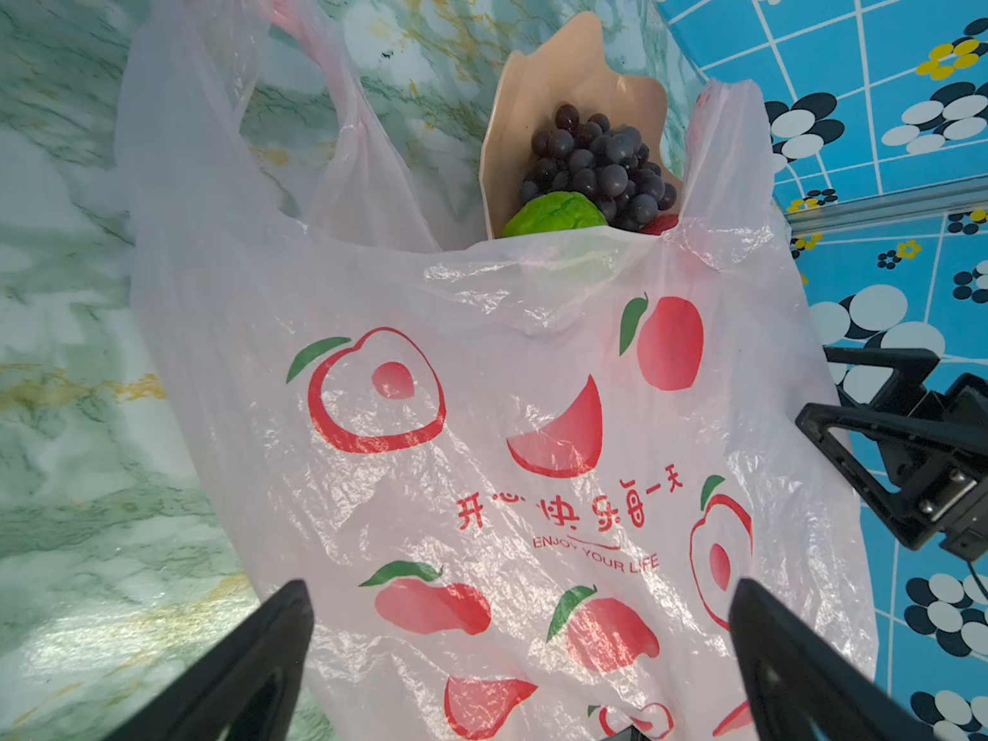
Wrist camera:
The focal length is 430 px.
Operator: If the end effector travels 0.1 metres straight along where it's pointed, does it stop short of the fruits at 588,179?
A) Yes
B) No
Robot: A) Yes
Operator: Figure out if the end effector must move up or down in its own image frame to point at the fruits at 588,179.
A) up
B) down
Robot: A) up
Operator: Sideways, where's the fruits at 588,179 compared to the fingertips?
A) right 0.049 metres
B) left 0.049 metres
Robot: A) right 0.049 metres
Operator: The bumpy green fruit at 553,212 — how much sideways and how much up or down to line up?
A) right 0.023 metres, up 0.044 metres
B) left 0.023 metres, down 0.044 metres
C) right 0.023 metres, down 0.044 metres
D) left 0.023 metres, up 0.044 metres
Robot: A) right 0.023 metres, up 0.044 metres
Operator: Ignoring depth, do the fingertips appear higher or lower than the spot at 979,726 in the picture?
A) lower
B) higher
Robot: B) higher
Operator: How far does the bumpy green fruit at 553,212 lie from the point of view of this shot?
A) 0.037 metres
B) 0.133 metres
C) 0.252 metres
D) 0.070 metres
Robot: C) 0.252 metres
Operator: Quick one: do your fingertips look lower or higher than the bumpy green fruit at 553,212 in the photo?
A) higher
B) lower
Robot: B) lower
